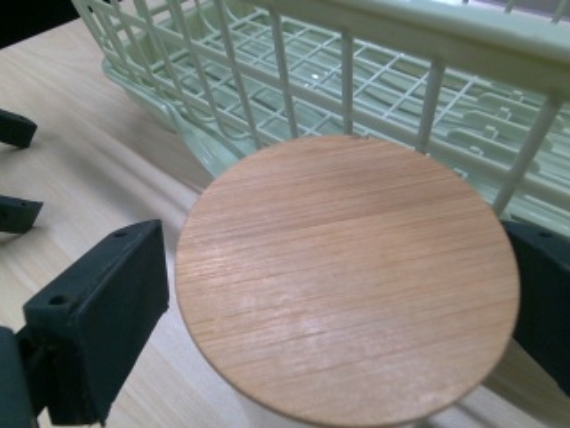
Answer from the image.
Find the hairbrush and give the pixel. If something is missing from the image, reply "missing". missing
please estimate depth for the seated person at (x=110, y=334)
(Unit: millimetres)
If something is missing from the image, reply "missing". missing
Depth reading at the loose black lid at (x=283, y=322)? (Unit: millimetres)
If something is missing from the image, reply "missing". missing
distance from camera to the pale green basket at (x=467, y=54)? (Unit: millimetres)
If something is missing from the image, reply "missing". about 92 millimeters
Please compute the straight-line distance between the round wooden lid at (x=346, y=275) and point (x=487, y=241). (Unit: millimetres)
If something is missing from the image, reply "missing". about 26 millimeters
